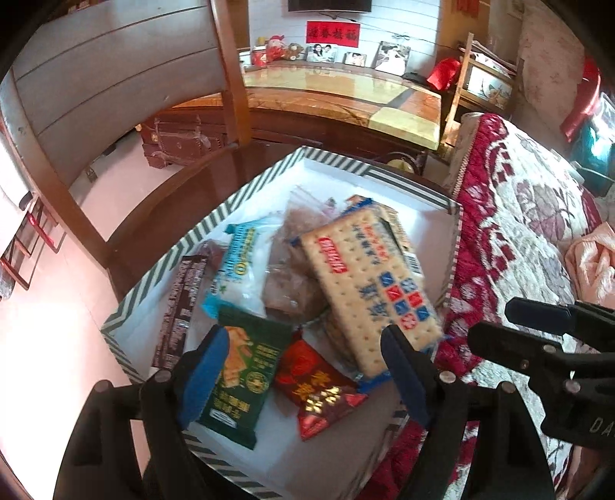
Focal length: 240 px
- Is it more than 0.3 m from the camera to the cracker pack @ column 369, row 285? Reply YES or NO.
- NO
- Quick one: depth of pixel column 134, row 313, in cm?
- Roughly 16.9 cm
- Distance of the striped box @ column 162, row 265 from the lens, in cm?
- Roughly 18.3 cm
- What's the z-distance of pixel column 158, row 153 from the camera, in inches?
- Roughly 39.6 in
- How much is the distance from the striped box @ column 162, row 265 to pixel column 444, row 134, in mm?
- Roughly 1476 mm
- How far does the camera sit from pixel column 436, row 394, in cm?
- Roughly 6.3 cm
